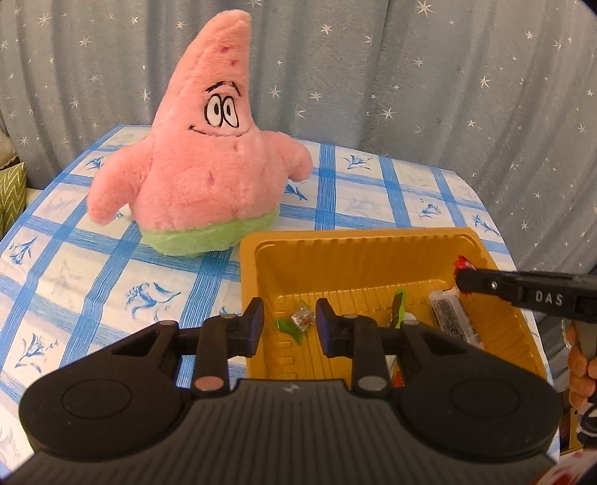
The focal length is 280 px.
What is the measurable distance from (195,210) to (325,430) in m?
0.207

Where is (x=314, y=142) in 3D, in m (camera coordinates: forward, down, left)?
(0.519, -0.183, -0.045)

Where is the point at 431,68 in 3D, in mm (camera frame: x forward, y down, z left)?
(441, -344, -288)

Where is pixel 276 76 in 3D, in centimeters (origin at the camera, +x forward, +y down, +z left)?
(49.4, -32.0, 2.9)

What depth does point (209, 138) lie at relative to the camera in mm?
217

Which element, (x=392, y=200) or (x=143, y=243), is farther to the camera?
(x=392, y=200)

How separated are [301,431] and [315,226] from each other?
320 mm

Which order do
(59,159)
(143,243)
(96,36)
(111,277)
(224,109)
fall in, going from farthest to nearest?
(59,159) > (96,36) > (143,243) > (111,277) > (224,109)

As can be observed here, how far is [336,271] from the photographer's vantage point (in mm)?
277

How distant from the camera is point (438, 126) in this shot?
512 millimetres

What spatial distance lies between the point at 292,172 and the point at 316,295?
0.141 meters

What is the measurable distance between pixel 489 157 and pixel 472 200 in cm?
17.4

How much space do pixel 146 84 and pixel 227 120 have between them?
0.410 meters

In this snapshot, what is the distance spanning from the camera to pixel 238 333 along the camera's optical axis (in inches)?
3.77

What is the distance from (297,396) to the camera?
0.185ft

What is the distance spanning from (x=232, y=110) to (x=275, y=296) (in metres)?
0.185

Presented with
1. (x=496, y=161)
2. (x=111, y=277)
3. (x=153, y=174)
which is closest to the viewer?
(x=153, y=174)

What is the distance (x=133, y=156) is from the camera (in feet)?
0.671

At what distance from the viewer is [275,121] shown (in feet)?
1.823

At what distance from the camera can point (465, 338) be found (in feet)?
0.768

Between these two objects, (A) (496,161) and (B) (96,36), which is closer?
(B) (96,36)

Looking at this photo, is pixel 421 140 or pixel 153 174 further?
pixel 421 140

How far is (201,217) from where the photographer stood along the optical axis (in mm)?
229
